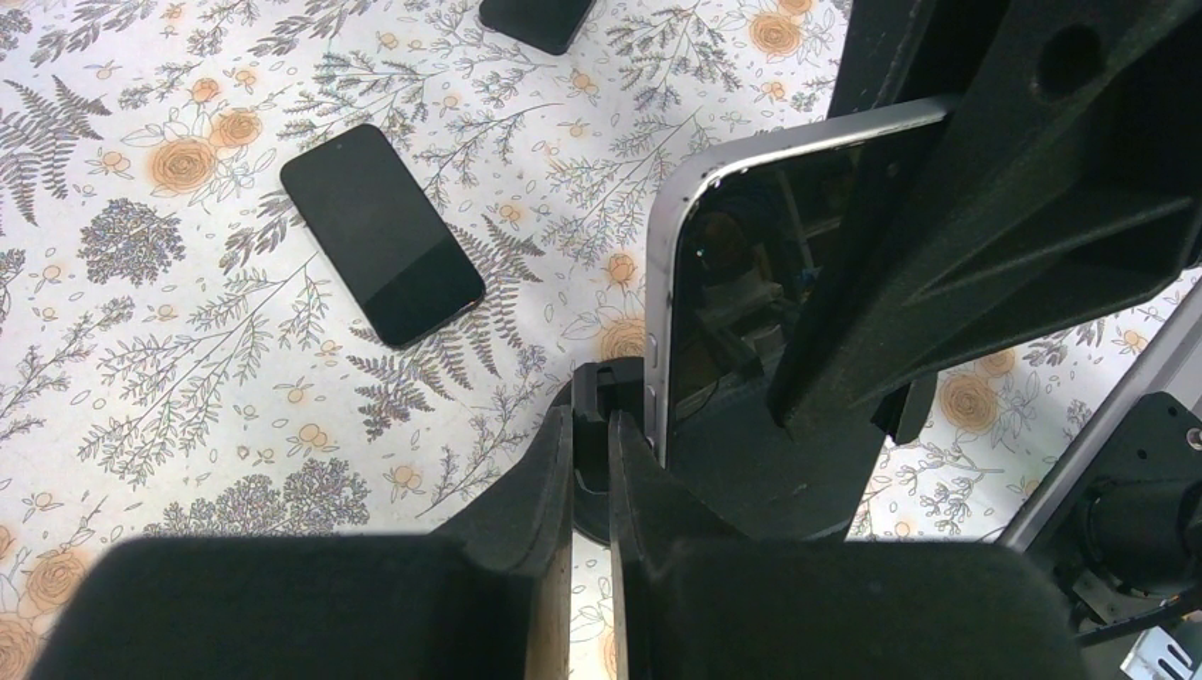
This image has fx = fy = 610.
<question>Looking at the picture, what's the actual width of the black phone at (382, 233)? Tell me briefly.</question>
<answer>2.8 inches wide.</answer>
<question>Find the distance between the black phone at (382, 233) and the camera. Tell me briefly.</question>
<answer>Roughly 15.0 inches.</answer>
